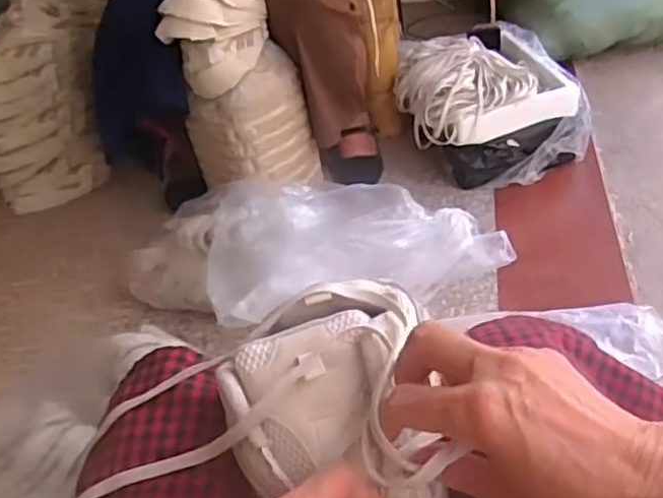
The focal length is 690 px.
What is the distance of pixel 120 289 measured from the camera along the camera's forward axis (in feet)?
4.264

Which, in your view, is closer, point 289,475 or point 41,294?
point 289,475

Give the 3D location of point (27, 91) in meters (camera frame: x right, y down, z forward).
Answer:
(-0.554, -0.294, 1.379)

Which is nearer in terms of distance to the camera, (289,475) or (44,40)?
(289,475)

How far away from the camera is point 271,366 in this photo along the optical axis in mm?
379

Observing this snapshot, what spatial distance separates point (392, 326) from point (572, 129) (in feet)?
3.197

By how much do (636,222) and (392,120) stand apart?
567 millimetres

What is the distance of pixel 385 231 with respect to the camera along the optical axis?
3.271 ft

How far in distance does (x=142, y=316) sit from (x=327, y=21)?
0.575 meters

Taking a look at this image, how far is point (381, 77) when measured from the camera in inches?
53.45

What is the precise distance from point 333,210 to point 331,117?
23.4 centimetres

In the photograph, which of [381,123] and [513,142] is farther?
[381,123]

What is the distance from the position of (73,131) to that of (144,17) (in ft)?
1.184

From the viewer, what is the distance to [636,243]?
3.667 feet

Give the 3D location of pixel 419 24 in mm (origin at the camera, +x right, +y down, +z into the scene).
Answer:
(252, -638, 1922)

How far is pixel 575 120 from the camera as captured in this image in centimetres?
122.5

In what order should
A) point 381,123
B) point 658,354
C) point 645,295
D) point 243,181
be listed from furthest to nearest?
1. point 381,123
2. point 243,181
3. point 645,295
4. point 658,354

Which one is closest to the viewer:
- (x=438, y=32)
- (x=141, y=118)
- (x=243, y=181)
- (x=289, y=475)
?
(x=289, y=475)

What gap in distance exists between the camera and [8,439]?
2.797 feet

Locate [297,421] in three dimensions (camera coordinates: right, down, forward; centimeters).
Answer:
(-1.6, 9.0, 37.0)

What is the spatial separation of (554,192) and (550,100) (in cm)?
17.7

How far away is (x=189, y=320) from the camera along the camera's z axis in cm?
118.6

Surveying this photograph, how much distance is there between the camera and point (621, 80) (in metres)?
1.529
